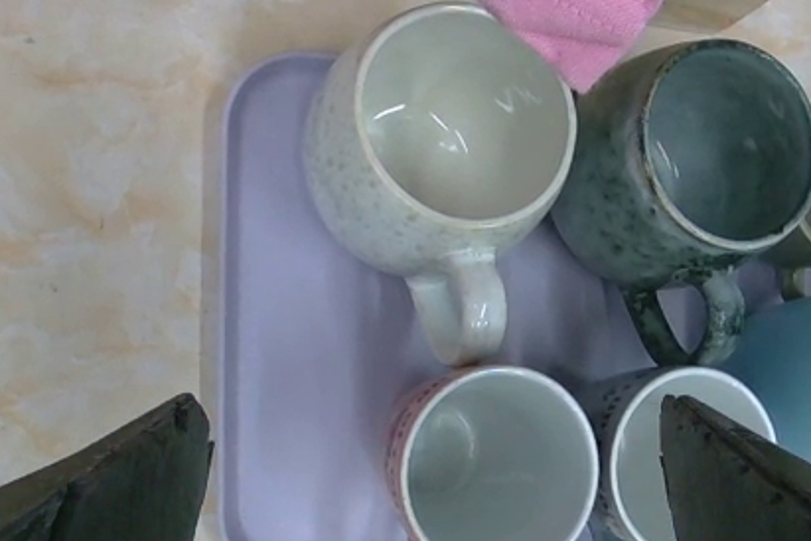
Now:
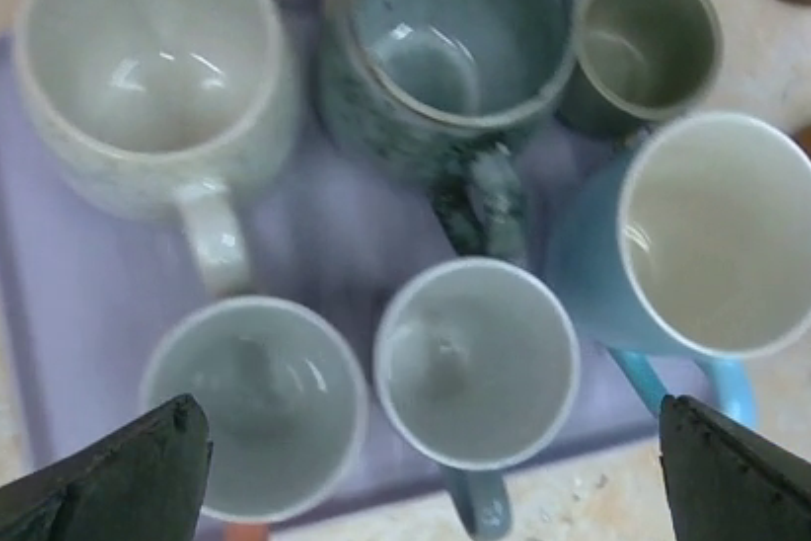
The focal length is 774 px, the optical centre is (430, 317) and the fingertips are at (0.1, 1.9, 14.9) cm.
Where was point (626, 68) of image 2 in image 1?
out of view
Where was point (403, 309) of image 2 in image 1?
[640, 403]
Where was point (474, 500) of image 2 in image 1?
out of view
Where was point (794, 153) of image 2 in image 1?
out of view
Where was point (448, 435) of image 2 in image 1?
[658, 526]
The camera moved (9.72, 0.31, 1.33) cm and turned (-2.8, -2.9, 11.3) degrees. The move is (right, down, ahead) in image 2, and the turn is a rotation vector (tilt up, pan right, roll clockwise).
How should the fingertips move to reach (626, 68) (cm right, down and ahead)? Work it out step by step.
Same point in image 1: out of view, so can't triangulate
Depth ≈ 35.8 cm
Right of the camera = (x - centre x) × depth / focal length = (626 - 430) × 35.8 / 774 = 9.1 cm
Down from the camera = (y - centre y) × depth / focal length = (68 - 317) × 35.8 / 774 = -11.5 cm
From the fingertips = (right, down, depth) - fingertips = (9.1, -11.5, 35.8) - (0.1, 1.9, 14.9) = (9.0, -13.4, 20.9) cm
Between the fingers? no
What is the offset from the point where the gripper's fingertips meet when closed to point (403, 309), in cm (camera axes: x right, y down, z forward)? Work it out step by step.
Same point in image 1: (640, 403)
Lens distortion: small
Corrected for the turn = (640, 403) rotated by (2.8, 2.9, -11.3) degrees = (691, 319)
Disparity in x = 691 - 403 = 288 px
Pixels from centre = 691 - 430 = 261 px
Depth = (focal length × move right - pixels from centre × move ahead) / disparity = (774 × 9.72 - 261 × 1.33) / 288 = (7523.28 - 347.13) / 288 = 7176.15 / 288 = 24.9 cm
Right of the camera = (x - centre x) × depth / focal length = (403 - 430) × 24.9 / 774 = -0.9 cm
Down from the camera = (y - centre y) × depth / focal length = (309 - 317) × 24.9 / 774 = -0.3 cm
From the fingertips = (right, down, depth) - fingertips = (-0.9, -0.3, 24.9) - (0.1, 1.9, 14.9) = (-1.0, -2.2, 10.0) cm
Between the fingers? no
